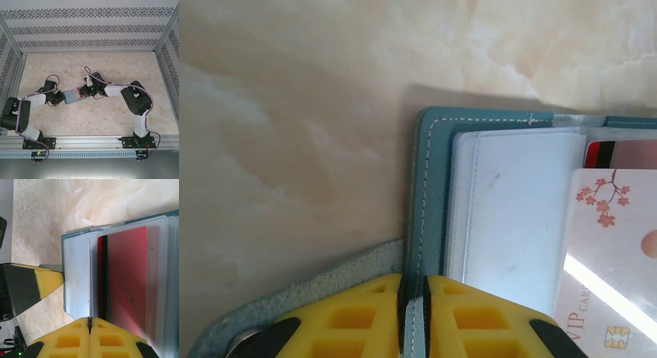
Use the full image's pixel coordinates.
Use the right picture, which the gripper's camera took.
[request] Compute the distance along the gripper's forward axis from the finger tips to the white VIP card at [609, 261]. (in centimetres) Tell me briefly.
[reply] 3.1 cm more.
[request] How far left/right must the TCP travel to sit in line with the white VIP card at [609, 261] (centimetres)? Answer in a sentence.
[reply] That's 8.5 cm to the right.
